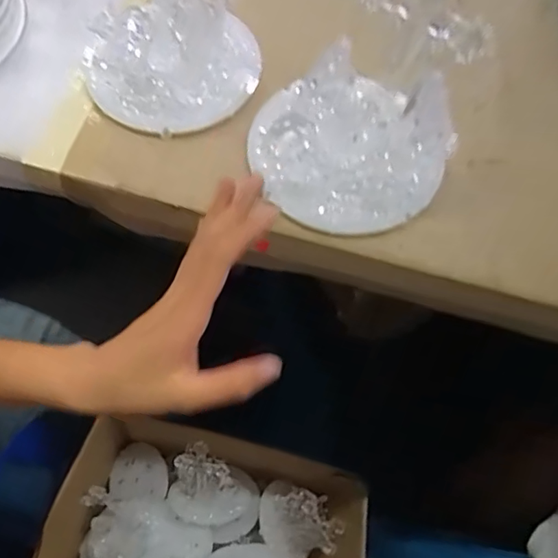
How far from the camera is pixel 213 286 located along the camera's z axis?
0.287m

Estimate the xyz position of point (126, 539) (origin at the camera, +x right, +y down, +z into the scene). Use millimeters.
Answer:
(-246, 420, 749)

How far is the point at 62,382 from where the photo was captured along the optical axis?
290 millimetres

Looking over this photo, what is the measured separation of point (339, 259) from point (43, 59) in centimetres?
30.2

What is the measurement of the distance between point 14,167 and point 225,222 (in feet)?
0.583

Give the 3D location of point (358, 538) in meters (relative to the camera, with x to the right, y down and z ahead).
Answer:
(0.109, 0.383, 0.750)

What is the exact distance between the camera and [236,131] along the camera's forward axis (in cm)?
39.0

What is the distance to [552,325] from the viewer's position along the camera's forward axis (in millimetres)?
376

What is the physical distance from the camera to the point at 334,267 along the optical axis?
37.4 cm

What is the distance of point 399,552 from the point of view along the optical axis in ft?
2.673

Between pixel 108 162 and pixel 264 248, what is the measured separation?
5.02 inches

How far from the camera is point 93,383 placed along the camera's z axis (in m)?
0.287

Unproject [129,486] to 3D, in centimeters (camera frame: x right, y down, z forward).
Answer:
(-26.1, 35.9, 81.8)

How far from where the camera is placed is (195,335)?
28.7 centimetres

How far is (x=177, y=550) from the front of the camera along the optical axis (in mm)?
728
